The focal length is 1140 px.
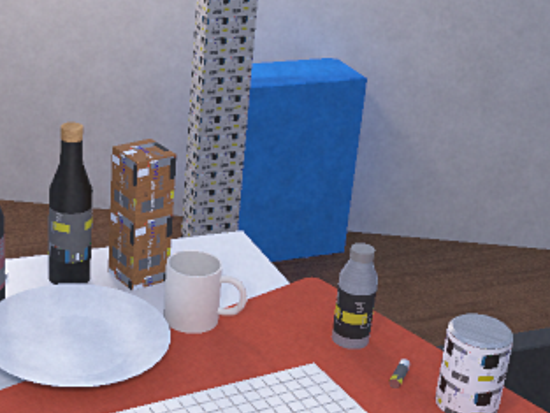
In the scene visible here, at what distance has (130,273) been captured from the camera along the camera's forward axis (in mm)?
1578

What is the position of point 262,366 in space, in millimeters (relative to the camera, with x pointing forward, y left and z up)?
(1448, 16, -201)

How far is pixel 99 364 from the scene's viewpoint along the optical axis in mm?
1405

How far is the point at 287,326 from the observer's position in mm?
1542

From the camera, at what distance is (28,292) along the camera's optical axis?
1508 millimetres

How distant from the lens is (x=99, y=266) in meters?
1.643

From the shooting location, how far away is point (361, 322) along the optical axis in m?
1.491

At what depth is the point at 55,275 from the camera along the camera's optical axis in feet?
5.168

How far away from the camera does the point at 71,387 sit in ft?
4.468

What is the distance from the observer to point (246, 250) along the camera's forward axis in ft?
5.682
